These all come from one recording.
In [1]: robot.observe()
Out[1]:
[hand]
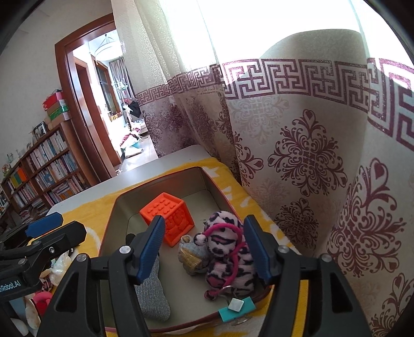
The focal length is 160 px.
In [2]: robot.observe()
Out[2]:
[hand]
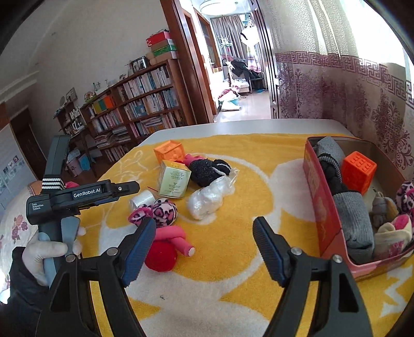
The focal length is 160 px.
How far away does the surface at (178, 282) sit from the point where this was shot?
156 mm
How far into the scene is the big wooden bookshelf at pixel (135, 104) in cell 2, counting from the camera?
1594 mm
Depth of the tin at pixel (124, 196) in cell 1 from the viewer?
276 mm
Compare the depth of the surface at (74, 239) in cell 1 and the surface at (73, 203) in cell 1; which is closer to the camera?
the surface at (74, 239) in cell 1
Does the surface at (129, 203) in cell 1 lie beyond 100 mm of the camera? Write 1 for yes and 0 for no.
1
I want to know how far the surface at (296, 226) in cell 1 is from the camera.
289 mm
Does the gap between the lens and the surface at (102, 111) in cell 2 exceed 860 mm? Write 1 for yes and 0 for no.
1
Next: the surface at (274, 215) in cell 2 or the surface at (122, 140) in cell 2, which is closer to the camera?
the surface at (274, 215) in cell 2
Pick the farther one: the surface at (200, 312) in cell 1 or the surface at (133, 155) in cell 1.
the surface at (133, 155) in cell 1
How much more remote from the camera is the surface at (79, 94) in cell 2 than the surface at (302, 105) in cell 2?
1238 mm
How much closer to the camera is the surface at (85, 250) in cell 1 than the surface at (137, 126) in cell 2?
1563 mm
